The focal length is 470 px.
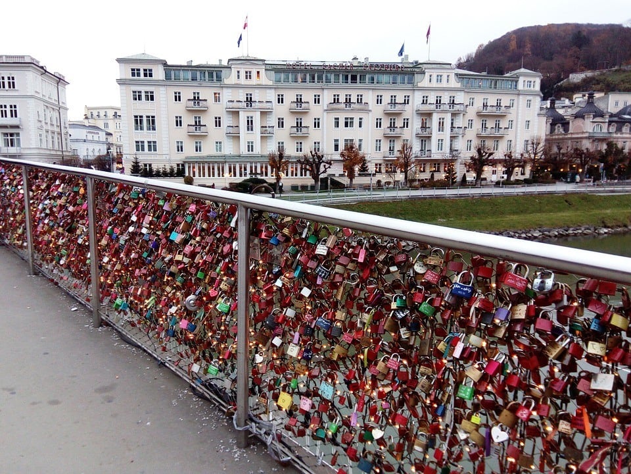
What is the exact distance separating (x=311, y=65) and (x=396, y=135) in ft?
34.5

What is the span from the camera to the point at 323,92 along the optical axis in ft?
147

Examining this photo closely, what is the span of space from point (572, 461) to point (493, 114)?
172ft

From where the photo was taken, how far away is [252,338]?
220 centimetres

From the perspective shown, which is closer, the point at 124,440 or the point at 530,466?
the point at 530,466

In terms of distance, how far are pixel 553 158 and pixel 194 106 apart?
38239 mm

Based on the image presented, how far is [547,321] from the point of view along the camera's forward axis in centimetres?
124

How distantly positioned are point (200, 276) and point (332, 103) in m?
44.3

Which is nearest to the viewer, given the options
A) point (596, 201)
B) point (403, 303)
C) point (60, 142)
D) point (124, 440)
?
point (403, 303)

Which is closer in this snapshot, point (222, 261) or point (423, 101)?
point (222, 261)

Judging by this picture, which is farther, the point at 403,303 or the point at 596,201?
the point at 596,201

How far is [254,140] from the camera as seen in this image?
43719 mm

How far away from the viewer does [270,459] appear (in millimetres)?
2049

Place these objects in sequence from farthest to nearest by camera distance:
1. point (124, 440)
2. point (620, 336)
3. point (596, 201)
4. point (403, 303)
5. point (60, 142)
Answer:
point (60, 142)
point (596, 201)
point (124, 440)
point (403, 303)
point (620, 336)

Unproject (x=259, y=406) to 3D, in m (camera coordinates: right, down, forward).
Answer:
(-0.26, 0.79, 2.22)

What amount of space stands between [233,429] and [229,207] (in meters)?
1.07

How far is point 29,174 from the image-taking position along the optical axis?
512 cm

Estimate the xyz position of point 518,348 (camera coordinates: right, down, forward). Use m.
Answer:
(0.56, 0.31, 1.31)

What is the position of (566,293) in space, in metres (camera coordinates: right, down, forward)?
(0.64, 0.15, 1.22)

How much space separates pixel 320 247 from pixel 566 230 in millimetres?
35583

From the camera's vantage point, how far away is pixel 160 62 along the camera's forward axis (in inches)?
1620

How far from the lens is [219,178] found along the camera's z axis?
141 feet

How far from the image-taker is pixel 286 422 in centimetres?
208
